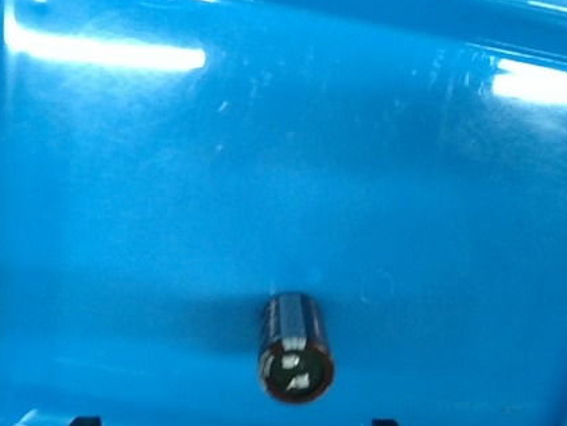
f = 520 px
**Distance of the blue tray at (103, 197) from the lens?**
22.6 cm

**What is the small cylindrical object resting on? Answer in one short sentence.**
It is resting on a shiny blue surface.

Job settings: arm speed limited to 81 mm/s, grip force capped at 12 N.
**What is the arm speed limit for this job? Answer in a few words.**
81 mm/s

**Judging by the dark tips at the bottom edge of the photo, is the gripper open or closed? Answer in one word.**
Open

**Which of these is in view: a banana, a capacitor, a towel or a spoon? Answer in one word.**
Capacitor

